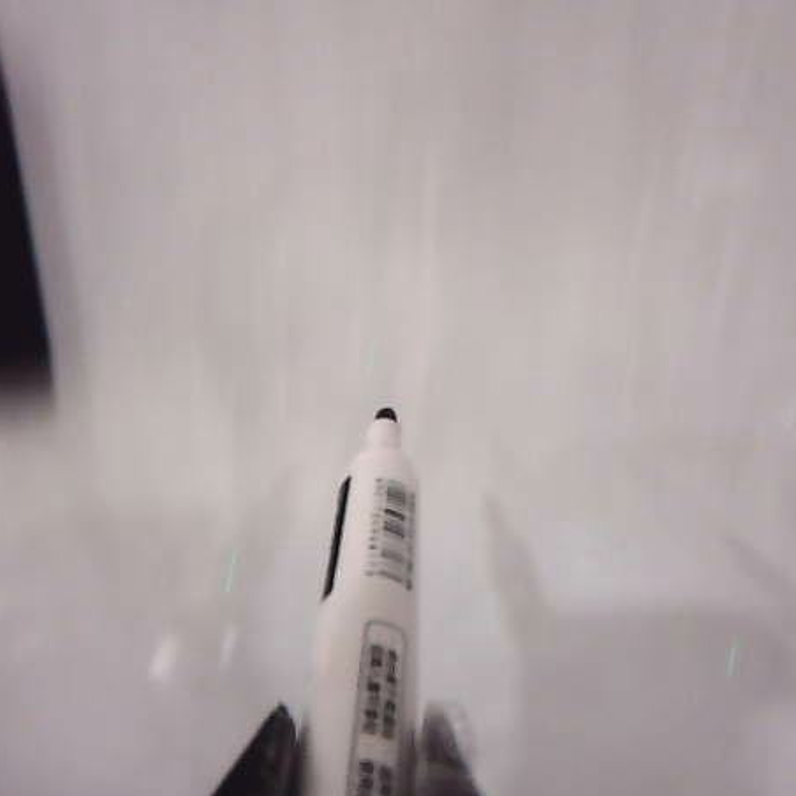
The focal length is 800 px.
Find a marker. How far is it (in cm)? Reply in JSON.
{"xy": [363, 696], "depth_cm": 9.7}
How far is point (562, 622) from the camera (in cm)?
26.8
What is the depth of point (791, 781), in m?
0.255
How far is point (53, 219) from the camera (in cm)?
29.6
